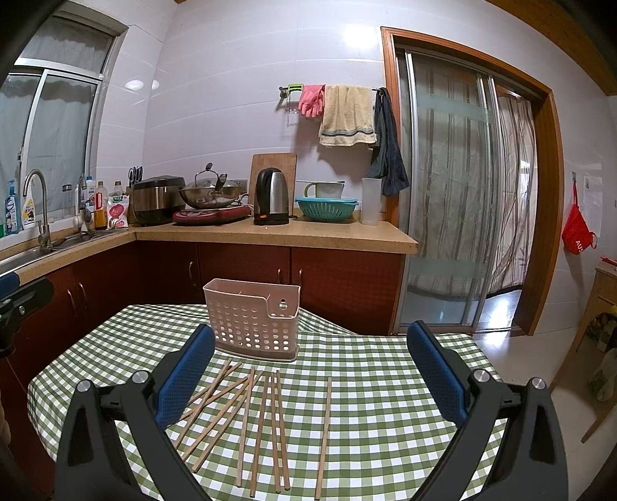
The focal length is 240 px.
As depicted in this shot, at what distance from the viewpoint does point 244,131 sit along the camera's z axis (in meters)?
1.249

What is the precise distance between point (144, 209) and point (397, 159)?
1.270 metres

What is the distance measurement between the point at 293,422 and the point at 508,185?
1.968 meters

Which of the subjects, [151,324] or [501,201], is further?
[501,201]

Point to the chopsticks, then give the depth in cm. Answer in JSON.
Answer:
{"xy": [261, 417], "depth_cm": 29.3}

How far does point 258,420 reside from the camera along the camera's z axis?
11.35 inches

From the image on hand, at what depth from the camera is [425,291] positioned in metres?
1.583

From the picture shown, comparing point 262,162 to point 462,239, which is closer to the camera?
point 262,162

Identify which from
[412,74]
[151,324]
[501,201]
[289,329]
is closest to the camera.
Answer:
[289,329]

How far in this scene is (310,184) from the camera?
1.086m

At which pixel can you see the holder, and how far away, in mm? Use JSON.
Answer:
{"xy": [252, 318], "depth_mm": 419}

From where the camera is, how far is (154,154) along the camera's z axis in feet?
4.440

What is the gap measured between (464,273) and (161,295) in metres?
1.916

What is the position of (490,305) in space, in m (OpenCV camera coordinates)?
(1.543, 0.449, 1.544)

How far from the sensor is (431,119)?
4.298 ft

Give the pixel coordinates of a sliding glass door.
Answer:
[464, 192]

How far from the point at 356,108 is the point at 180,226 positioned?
1.025 meters

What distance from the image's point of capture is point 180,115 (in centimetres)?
127.0

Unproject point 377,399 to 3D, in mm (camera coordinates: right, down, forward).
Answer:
(119, 254, 336)

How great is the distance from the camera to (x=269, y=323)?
1.373 feet
